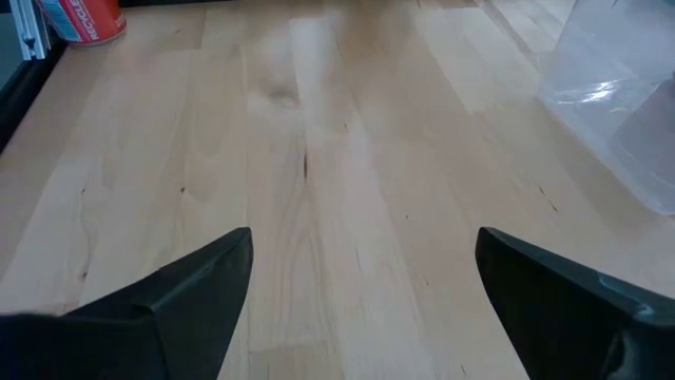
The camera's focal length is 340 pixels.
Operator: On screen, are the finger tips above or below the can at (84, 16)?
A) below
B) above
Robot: A
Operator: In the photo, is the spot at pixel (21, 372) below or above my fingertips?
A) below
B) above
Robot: A
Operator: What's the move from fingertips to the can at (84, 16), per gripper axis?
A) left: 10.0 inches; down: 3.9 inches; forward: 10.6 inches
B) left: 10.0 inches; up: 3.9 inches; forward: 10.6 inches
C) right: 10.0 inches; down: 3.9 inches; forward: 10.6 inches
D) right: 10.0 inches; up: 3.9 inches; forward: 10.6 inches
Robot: B
